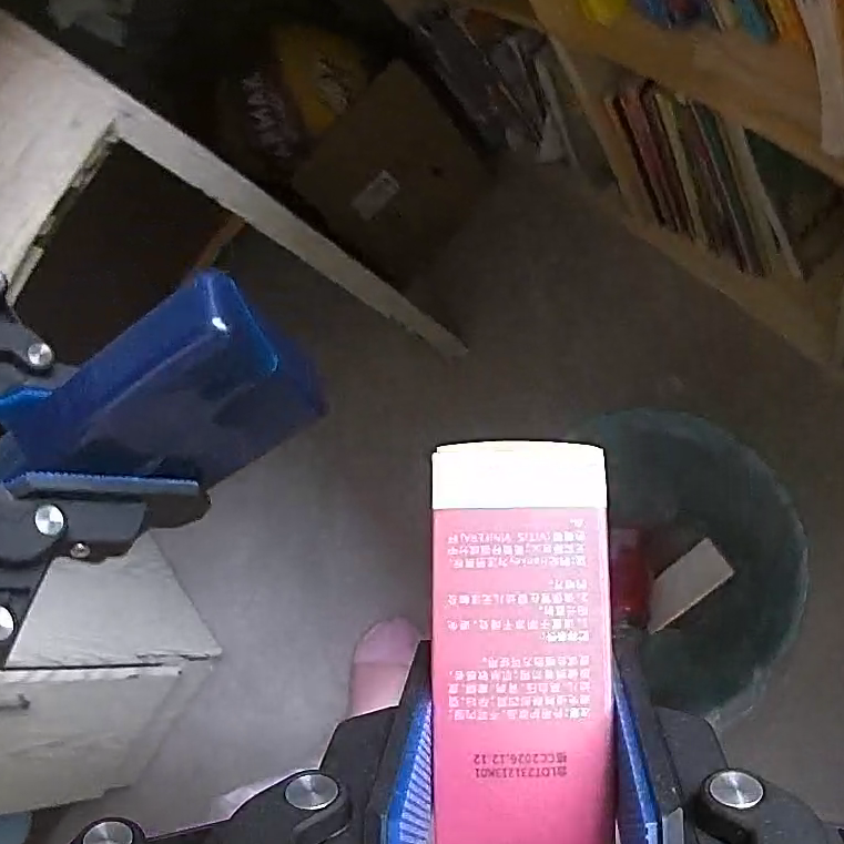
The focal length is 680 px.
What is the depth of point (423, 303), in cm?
89.3
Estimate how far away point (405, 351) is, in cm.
89.3
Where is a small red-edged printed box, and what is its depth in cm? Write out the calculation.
Pixel: (522, 617)
Edge pixels: (432, 655), (610, 654)
Size in the image = √((610 − 432)² + (655 − 654)²) = 178 px
Physical size ≈ 2.7 cm
Distance = focal length × physical size / size in the image = 680 × 2.7 / 178 = 10.3 cm
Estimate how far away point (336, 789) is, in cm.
7.6
